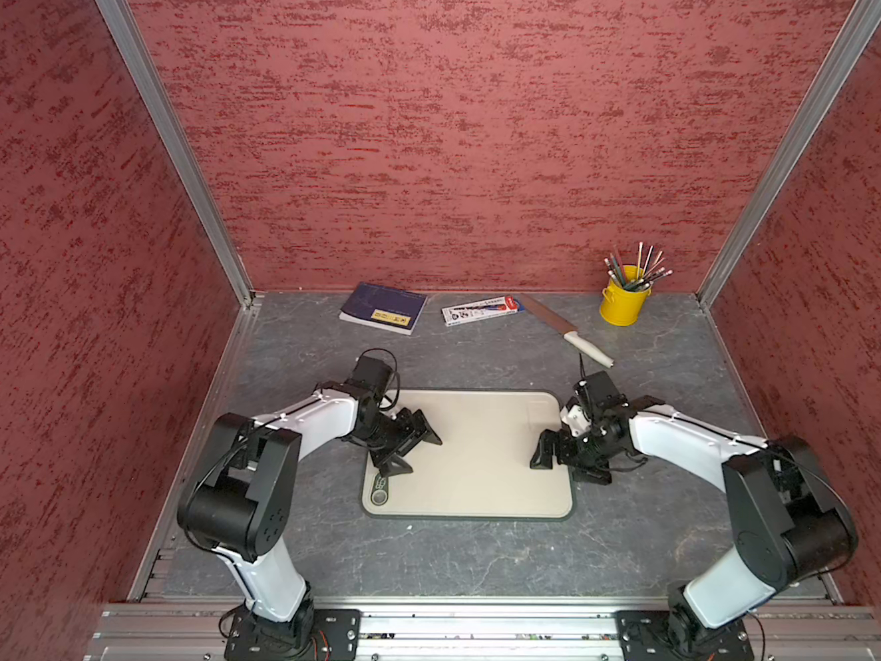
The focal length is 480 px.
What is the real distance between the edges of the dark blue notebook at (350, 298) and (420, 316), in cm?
18.7
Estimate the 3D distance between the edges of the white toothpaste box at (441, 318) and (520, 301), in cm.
20.5
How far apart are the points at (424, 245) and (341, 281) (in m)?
0.245
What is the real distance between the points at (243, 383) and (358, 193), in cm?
48.9
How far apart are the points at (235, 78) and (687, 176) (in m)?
0.903
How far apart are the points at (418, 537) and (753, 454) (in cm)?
56.5
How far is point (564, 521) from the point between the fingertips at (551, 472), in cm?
8.8
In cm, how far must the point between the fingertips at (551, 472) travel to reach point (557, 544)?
12.4
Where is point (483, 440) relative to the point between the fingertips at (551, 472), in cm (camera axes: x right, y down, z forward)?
-12.6, -5.0, 5.5
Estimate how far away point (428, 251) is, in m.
1.170
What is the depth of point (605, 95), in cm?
87.9
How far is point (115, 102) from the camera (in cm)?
79.3
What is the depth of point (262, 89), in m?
0.877
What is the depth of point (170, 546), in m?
0.864
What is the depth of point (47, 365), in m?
0.662
